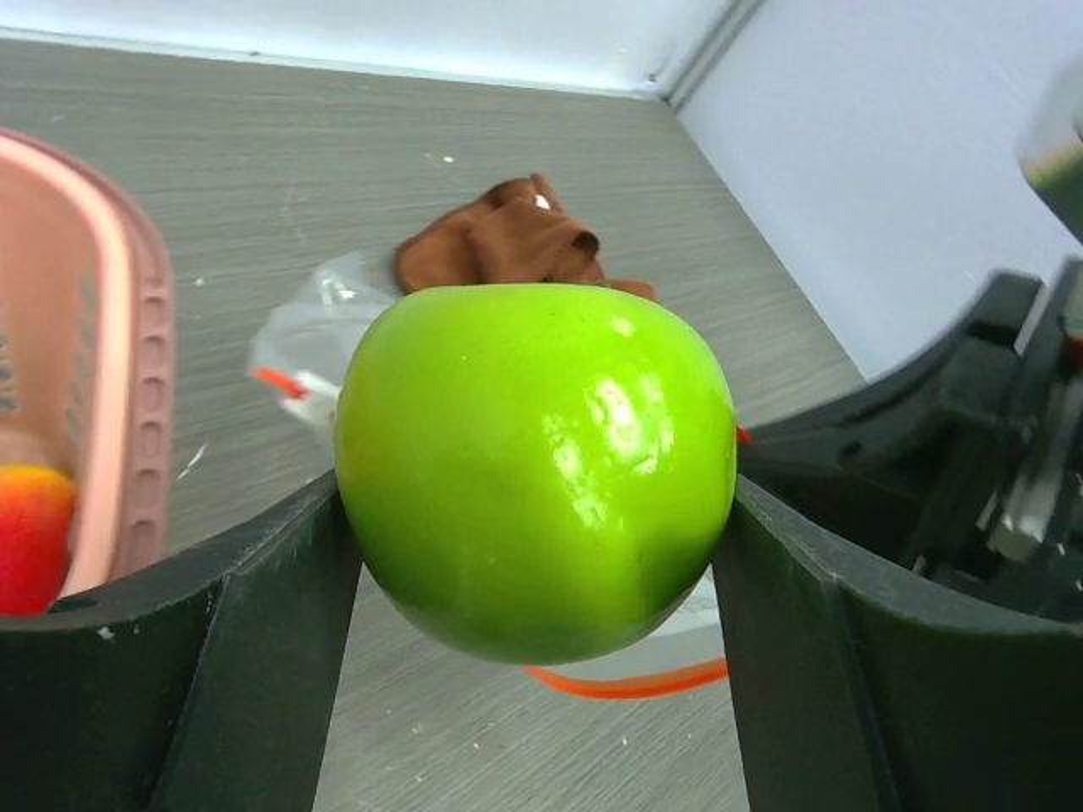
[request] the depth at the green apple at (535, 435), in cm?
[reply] 9.7 cm
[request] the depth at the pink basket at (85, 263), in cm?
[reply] 21.3 cm
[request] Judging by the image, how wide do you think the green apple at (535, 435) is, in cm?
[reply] 6.8 cm
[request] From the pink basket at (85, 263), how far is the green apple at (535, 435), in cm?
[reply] 19.4 cm
